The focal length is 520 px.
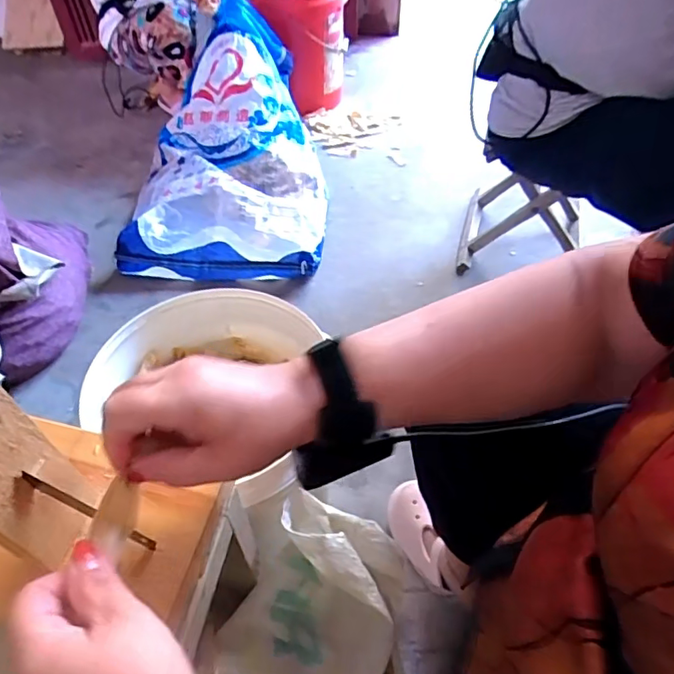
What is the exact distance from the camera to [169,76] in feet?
4.966

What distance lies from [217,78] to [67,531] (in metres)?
1.317

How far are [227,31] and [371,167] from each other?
0.524 metres

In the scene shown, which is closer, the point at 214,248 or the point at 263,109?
the point at 214,248

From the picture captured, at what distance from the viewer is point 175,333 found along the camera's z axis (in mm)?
713

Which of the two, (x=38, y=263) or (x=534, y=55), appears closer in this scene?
(x=534, y=55)

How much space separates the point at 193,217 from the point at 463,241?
2.108ft

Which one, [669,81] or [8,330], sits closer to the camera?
[669,81]

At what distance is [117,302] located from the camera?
1.180 metres

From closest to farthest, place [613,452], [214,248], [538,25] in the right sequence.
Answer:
[613,452] < [538,25] < [214,248]

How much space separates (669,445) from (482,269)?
1026mm

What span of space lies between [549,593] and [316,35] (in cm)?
165.8

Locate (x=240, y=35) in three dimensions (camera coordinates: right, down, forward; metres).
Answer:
(-0.257, -0.795, 1.379)

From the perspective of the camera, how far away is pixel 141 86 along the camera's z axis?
1.815 metres

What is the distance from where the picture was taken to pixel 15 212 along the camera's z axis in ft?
4.507

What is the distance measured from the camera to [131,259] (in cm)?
118.3

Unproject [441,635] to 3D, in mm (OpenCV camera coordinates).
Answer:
(96, 277, 488)

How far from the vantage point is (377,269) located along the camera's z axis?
1.228m

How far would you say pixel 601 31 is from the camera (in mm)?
788

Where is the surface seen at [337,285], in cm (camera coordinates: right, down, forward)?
(-0.2, -11.7, 118.3)

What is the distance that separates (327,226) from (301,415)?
1.061 m

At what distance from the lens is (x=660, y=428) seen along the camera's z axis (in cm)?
24.6

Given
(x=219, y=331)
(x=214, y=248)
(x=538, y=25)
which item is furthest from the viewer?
(x=214, y=248)
